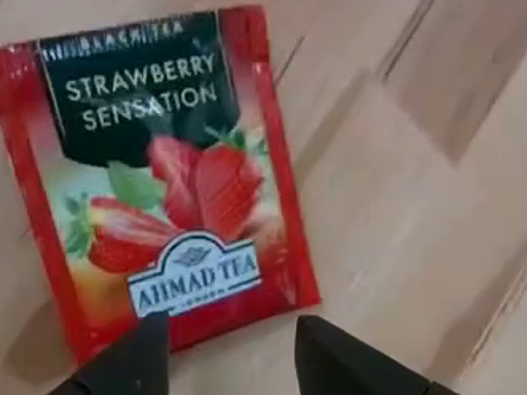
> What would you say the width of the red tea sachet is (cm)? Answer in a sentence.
The width across the red tea sachet works out to 6.3 cm.
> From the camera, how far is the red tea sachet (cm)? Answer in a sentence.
The red tea sachet is at a depth of 11.3 cm.
